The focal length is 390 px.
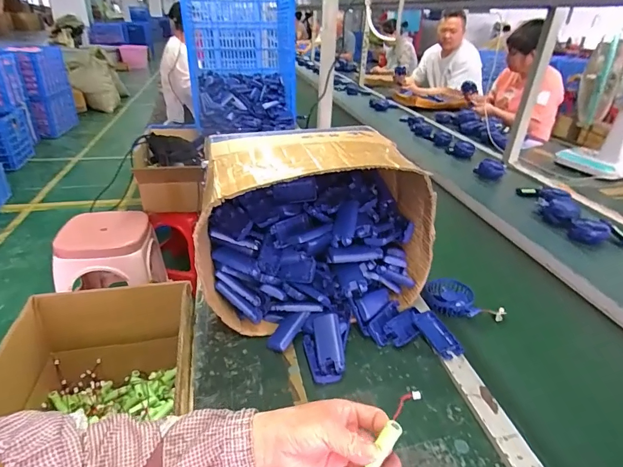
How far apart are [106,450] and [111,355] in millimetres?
496

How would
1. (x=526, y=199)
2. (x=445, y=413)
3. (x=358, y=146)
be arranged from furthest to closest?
(x=526, y=199) → (x=358, y=146) → (x=445, y=413)

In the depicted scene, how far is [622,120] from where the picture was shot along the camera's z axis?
1.41 m

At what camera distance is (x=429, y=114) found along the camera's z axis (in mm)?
2206

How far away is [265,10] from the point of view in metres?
1.96

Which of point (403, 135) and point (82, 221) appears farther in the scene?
point (403, 135)

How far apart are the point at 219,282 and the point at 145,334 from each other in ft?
0.76

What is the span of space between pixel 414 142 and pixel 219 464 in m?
1.73

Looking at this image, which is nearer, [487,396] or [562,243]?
[487,396]

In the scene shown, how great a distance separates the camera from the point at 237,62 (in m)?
2.02

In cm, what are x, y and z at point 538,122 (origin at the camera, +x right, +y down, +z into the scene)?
(118.0, -57.7, 203.9)

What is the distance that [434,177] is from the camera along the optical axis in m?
1.15

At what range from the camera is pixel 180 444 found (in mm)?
353

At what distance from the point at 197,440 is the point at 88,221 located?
141.0cm

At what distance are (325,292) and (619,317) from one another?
1.918 feet

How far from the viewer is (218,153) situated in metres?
0.69

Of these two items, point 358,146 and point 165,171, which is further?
point 165,171

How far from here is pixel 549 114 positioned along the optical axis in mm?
2004

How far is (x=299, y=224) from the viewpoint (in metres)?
0.73

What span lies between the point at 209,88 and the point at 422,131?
1.04 meters

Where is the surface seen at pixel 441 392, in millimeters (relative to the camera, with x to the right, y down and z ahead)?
(195, 238, 586)

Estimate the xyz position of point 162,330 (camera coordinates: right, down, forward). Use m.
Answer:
(-0.292, 0.191, 0.768)

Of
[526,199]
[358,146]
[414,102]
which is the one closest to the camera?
[358,146]
